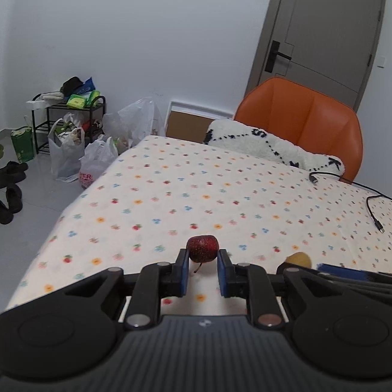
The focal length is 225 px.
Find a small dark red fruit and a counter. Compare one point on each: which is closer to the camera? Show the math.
Small dark red fruit: pixel (203, 249), depth ≈ 15.5 cm
Counter: pixel (176, 192), depth ≈ 26.0 cm
Compare the depths: 15.5 < 26.0
Closer: small dark red fruit
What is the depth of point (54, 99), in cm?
124.7
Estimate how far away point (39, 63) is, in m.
1.226
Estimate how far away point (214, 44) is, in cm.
121.4
